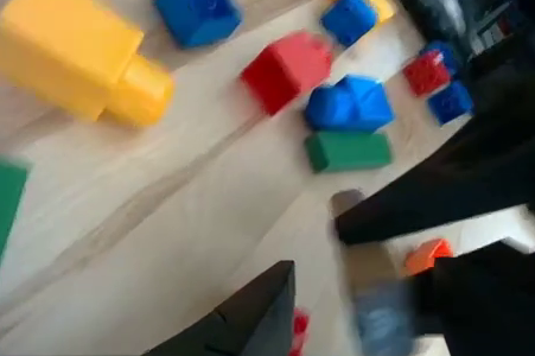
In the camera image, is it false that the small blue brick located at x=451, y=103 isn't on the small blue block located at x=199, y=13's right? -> yes
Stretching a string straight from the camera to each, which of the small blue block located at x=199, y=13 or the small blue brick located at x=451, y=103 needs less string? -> the small blue block
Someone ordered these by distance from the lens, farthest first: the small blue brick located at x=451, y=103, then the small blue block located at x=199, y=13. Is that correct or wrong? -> correct
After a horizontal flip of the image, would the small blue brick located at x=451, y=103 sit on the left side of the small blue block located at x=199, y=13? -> yes
